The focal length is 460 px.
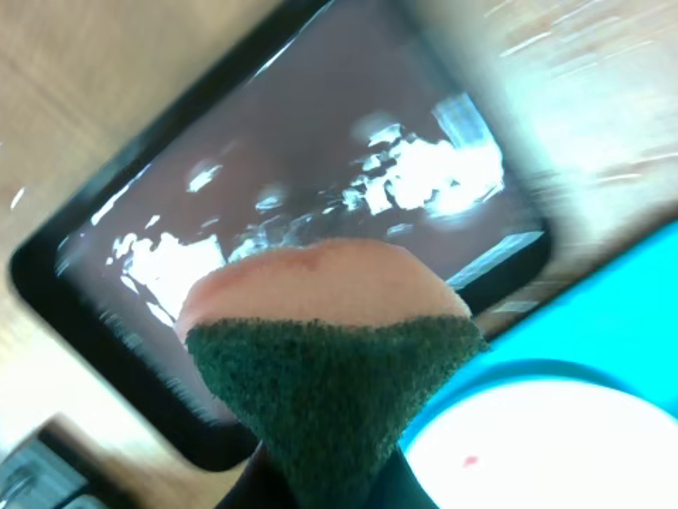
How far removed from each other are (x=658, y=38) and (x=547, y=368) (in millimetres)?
198

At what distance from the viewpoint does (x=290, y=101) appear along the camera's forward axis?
0.837 feet

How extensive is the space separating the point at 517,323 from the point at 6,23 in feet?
1.151

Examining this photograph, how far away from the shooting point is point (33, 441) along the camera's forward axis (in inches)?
13.57

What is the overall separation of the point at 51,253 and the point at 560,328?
32.5 cm

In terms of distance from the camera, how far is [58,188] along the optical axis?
281 millimetres

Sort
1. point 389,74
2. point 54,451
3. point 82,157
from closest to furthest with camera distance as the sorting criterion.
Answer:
point 389,74
point 82,157
point 54,451

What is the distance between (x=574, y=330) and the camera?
292 millimetres

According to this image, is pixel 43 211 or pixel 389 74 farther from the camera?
pixel 43 211

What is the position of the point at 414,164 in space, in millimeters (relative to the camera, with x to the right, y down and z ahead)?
(43, -51, 264)

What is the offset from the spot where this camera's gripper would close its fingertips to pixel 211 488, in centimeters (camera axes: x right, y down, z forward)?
(-9.7, 15.0, 26.0)

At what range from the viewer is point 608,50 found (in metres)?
0.243

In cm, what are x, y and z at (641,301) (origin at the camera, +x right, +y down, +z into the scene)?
(18.5, 2.9, 28.4)

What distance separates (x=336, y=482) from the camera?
6.3 cm

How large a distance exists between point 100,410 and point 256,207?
0.202 metres

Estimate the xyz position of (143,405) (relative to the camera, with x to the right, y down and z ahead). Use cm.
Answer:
(-12.7, 9.7, 29.2)

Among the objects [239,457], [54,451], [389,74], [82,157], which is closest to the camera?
[389,74]

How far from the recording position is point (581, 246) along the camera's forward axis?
10.94 inches

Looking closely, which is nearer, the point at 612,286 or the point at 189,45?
the point at 189,45

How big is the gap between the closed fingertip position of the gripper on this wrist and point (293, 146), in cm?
19.5

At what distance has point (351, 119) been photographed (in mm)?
257

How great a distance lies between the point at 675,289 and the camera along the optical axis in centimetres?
28.0

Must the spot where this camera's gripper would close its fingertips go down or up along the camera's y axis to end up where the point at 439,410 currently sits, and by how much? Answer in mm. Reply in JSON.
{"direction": "down", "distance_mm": 72}

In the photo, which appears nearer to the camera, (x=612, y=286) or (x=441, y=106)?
(x=441, y=106)

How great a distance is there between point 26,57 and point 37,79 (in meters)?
0.013

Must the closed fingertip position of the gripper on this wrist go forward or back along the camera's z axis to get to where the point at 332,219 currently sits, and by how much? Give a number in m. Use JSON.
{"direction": "forward", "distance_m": 0.181}

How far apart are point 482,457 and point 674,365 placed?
5.43 inches
